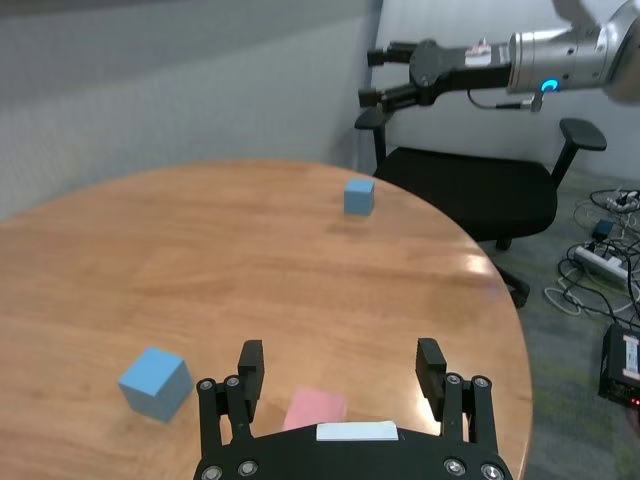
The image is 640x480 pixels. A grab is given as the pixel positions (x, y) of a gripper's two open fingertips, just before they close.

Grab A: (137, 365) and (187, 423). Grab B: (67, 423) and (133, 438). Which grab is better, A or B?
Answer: A

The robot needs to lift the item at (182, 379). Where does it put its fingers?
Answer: [[118, 375], [208, 408]]

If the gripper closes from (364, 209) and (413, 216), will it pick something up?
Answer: No

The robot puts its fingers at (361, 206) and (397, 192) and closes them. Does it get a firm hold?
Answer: No

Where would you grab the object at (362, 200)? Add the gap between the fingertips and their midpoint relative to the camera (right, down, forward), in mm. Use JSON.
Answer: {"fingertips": [[337, 201], [381, 205]], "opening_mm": 52, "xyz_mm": [51, -47, 455]}

